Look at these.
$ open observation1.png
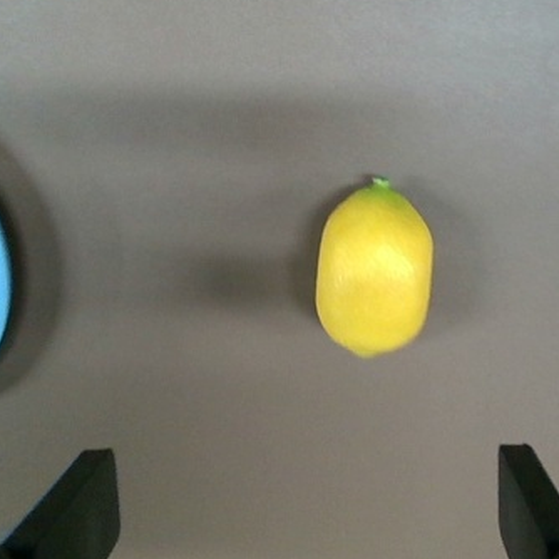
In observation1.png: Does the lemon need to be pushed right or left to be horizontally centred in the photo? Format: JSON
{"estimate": "left"}
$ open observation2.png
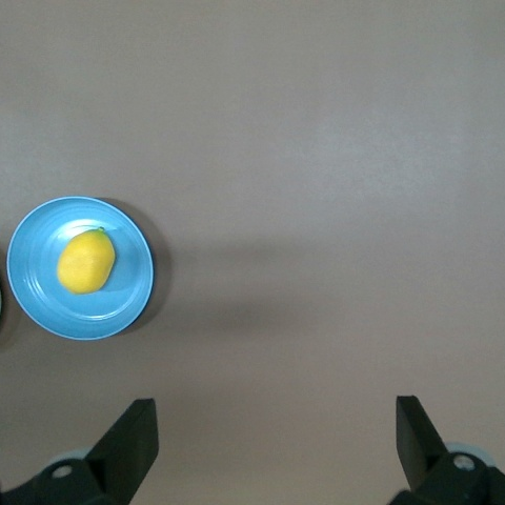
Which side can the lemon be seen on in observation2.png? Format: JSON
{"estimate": "left"}
